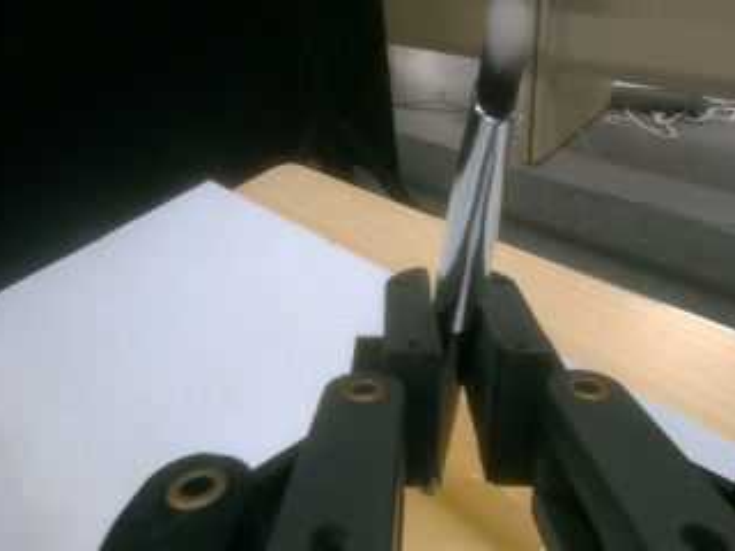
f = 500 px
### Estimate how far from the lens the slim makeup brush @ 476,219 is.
Around 7.8 centimetres

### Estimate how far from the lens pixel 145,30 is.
Around 111.5 centimetres

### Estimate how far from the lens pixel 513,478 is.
Around 7.9 centimetres

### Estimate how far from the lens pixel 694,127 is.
Around 181.2 centimetres

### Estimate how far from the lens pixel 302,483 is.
Around 5.3 centimetres

